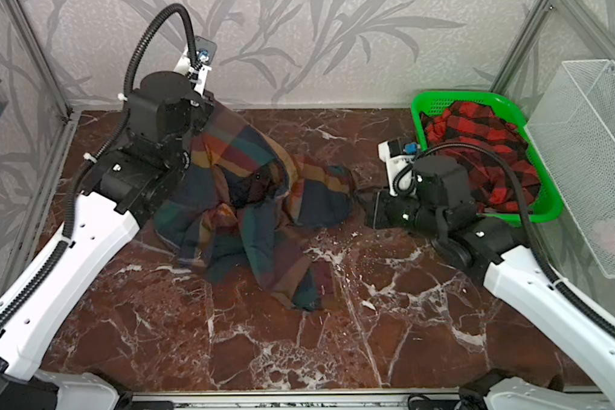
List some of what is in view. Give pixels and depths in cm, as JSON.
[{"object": "pink object in basket", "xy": [608, 234], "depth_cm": 75.6}]
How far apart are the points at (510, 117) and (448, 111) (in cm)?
14.6
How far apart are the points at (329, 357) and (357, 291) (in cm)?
14.4
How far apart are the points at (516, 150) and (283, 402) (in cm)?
76.1
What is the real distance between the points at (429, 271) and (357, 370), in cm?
26.5
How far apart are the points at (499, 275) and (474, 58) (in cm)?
80.9
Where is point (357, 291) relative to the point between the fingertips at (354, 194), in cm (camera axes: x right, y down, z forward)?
2.9, 21.0, 10.4
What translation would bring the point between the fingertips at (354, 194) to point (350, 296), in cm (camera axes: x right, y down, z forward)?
1.3, 21.8, 10.2
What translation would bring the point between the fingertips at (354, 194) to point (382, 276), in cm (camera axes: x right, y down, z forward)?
8.8, 18.7, 13.4
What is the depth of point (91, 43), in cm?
112.1
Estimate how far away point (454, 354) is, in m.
0.842
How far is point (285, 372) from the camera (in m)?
0.818
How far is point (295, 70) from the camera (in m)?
1.207
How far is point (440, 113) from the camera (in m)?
1.181
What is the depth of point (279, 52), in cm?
115.5
